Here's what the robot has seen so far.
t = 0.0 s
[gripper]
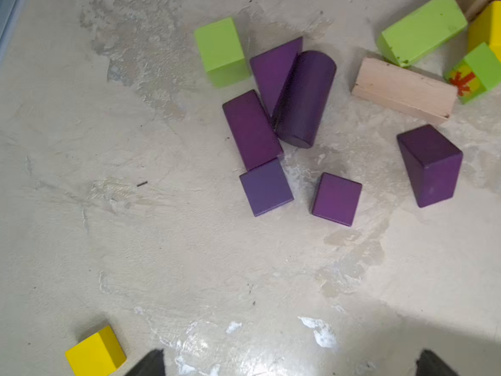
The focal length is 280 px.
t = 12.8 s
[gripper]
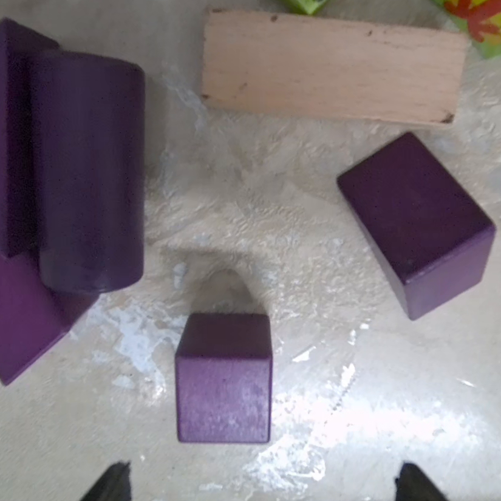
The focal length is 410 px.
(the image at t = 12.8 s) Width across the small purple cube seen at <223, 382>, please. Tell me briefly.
1.1 inches wide.
